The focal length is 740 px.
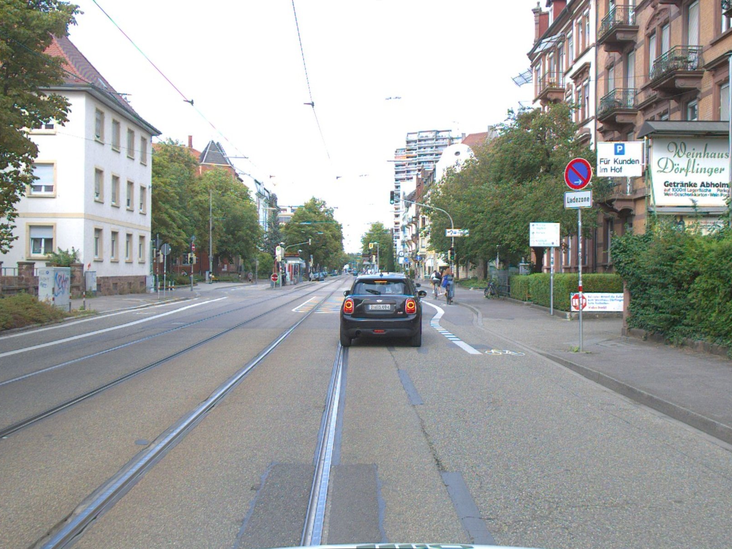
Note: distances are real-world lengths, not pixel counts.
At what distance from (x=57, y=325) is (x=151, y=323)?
2591mm

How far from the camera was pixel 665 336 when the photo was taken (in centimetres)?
1509

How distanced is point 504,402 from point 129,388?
4856 mm

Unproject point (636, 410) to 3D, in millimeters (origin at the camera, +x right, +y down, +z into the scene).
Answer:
(3230, 1550, 8795)

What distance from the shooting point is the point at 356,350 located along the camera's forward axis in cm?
1456

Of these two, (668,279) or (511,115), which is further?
(511,115)

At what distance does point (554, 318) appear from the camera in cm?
2340

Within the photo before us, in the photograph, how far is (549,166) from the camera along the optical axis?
35.5 m

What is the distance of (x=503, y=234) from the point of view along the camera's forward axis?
3282 centimetres

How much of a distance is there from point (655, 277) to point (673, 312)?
33.4 inches

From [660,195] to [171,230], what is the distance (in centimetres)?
5742

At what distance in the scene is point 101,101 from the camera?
3916 centimetres

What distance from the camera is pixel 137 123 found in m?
44.7

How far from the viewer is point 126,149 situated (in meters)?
44.0

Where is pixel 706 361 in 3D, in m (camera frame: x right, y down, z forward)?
(5.62, 1.37, 12.11)

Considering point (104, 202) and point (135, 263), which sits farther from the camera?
point (135, 263)

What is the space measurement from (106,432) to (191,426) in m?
0.82

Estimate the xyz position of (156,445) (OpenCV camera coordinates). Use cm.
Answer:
(-185, 144, 657)

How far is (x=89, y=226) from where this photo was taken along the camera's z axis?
38.1 metres

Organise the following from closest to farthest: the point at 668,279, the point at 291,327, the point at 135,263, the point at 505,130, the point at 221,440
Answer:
the point at 221,440
the point at 668,279
the point at 291,327
the point at 505,130
the point at 135,263

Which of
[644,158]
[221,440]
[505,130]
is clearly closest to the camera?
[221,440]

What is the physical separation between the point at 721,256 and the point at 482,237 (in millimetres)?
22412
